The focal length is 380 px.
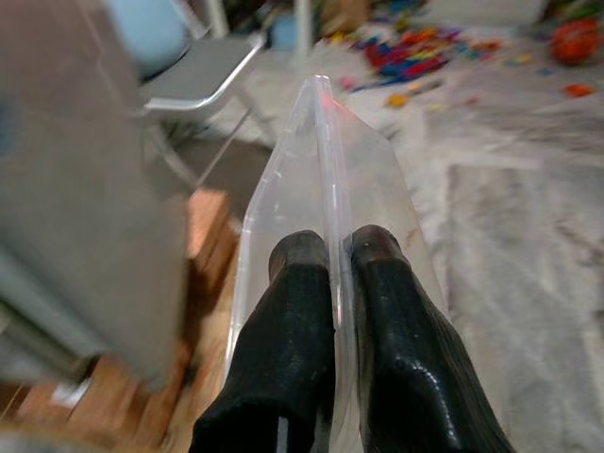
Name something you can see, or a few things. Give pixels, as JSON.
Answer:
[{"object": "clear plastic bag", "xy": [331, 160]}]

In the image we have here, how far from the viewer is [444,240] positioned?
1043 mm

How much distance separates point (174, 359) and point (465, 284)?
2.310 feet

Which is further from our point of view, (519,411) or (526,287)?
(526,287)

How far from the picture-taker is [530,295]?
0.926 metres

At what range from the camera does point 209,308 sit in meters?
0.940

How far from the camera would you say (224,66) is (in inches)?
37.18

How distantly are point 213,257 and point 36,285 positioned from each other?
1.461ft

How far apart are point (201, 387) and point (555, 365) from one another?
30.34 inches

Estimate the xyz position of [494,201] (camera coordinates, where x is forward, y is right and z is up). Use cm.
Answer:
(113.4, 56.7, 6.2)

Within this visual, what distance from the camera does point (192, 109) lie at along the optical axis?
0.843 metres

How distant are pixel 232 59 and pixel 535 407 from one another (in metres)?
1.048

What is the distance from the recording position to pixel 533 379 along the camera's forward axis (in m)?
0.817

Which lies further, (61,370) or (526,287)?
(526,287)

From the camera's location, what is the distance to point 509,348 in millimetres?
854

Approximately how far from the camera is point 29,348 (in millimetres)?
497

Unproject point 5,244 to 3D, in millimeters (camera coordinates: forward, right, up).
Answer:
(442, -348, -26)
